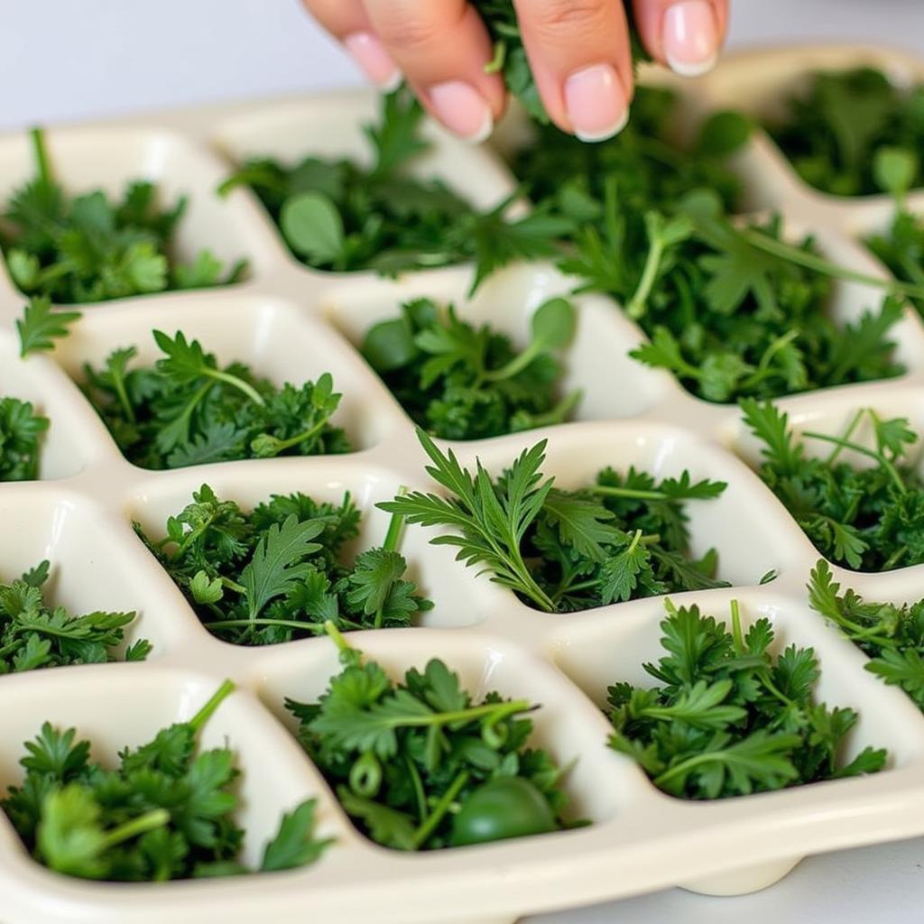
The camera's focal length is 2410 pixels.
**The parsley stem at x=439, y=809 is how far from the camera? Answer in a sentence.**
It's roughly 0.348 metres from the lens.

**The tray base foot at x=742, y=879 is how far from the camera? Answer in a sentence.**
It's roughly 0.362 metres from the lens.

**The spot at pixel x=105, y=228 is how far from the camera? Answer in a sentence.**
It's roughly 0.469 metres from the lens.

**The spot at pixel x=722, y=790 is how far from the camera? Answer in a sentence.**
It's roughly 0.358 metres from the lens.

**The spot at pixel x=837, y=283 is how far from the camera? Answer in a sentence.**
It's roughly 0.470 metres from the lens.

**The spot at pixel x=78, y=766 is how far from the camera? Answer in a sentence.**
It's roughly 0.357 metres from the lens.

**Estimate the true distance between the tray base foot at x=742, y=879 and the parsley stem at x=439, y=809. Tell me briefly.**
Looks like 0.049 metres.

